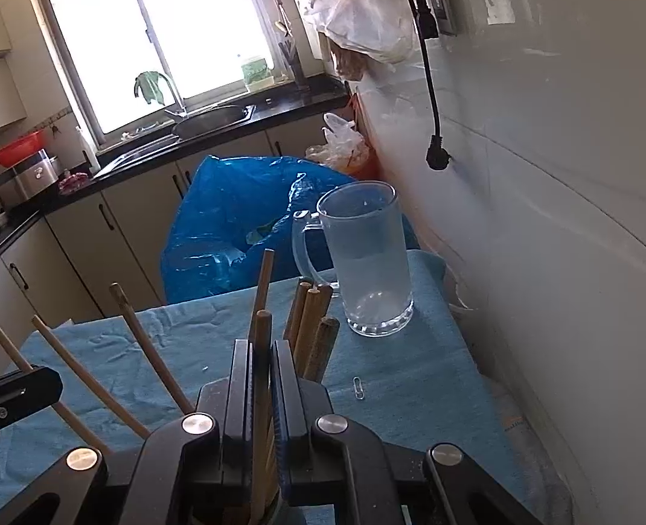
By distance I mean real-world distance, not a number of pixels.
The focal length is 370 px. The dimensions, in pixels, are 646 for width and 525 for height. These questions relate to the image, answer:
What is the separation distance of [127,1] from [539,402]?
226.3 centimetres

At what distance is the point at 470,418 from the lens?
291 mm

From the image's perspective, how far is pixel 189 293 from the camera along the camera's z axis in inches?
27.50

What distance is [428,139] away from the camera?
62.6 centimetres

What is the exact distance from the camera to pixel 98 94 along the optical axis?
166.0 centimetres

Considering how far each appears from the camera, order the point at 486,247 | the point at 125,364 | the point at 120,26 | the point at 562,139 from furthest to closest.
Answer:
the point at 120,26, the point at 486,247, the point at 125,364, the point at 562,139

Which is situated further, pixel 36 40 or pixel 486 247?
pixel 36 40

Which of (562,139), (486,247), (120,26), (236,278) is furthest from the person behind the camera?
(120,26)

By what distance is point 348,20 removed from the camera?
465mm

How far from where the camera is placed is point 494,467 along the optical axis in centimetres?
24.5

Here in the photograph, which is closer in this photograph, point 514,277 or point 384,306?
point 384,306

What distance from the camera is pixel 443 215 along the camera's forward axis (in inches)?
26.70

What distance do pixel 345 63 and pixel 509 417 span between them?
0.844 m

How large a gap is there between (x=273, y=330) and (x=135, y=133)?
181.1 centimetres

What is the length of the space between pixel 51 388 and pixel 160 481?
125mm

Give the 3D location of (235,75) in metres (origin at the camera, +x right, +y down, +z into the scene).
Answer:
(-0.424, -0.980, 1.722)

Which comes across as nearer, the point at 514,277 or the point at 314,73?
the point at 514,277

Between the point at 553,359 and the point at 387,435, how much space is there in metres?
0.221

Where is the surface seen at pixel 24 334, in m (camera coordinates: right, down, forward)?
(-1.145, 0.298, 1.077)

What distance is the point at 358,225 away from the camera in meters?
0.333

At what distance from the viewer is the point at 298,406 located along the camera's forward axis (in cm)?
8.8

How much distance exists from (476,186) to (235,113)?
1225 mm

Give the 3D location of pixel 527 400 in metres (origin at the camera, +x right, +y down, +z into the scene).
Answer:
(0.291, 0.187, 0.432)
